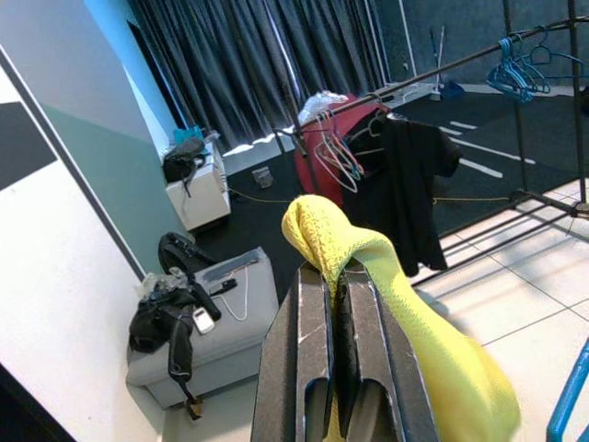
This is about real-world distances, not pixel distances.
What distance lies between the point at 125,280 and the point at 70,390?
537 millimetres

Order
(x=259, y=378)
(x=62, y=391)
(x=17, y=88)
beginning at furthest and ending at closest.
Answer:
1. (x=17, y=88)
2. (x=62, y=391)
3. (x=259, y=378)

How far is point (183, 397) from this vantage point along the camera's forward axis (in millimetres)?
1184

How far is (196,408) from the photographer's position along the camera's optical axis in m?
1.189

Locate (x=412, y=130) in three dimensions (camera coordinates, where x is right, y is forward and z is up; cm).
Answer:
(30.5, 99.4, 23.8)

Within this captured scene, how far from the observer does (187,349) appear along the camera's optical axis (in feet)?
3.693

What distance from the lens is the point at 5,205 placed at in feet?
2.995

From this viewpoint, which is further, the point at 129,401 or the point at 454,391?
the point at 129,401

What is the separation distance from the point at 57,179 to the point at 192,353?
697 mm

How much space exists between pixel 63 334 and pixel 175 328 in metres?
0.310

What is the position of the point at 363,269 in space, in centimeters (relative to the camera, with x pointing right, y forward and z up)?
(1.6, 9.2, -1.2)

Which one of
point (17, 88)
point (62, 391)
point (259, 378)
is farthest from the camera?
point (17, 88)

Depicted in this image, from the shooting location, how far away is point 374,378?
2.64 inches

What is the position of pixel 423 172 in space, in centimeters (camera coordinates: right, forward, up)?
(34.4, 102.4, 12.9)

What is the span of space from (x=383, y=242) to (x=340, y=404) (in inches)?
1.93

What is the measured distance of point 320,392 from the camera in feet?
0.222

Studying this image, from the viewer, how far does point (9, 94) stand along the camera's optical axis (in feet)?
3.642

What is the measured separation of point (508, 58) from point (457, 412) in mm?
1247

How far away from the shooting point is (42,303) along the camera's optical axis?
36.14 inches

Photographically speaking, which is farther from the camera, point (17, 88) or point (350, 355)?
point (17, 88)

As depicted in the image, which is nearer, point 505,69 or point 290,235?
point 290,235

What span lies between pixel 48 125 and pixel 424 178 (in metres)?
1.234

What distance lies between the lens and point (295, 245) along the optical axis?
0.334ft
